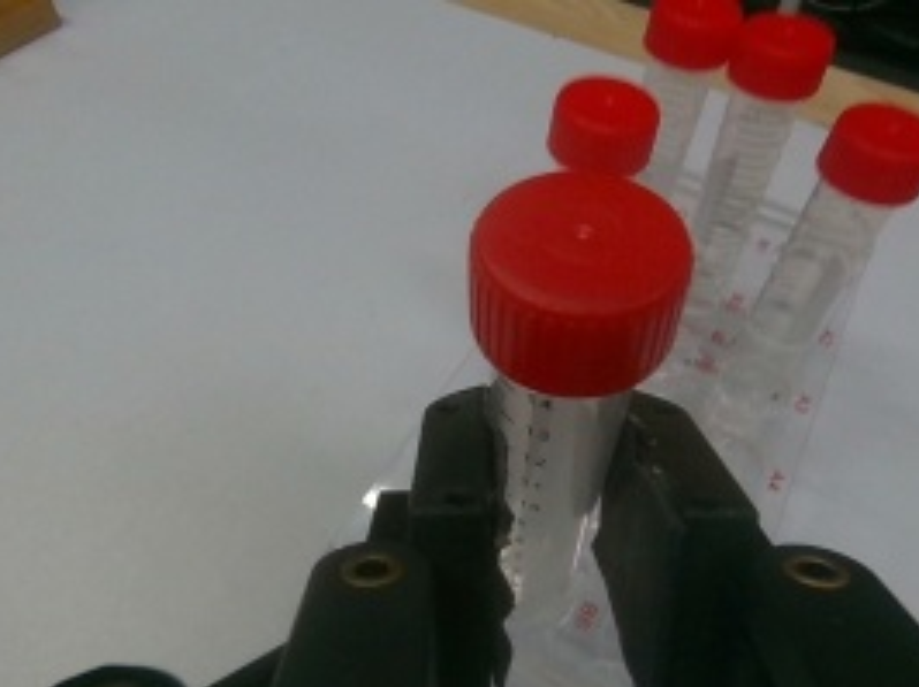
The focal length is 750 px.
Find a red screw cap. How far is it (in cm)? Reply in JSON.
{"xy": [606, 112], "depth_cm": 14.3}
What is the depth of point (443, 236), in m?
0.307
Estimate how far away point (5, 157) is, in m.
0.324
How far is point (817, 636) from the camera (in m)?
0.061
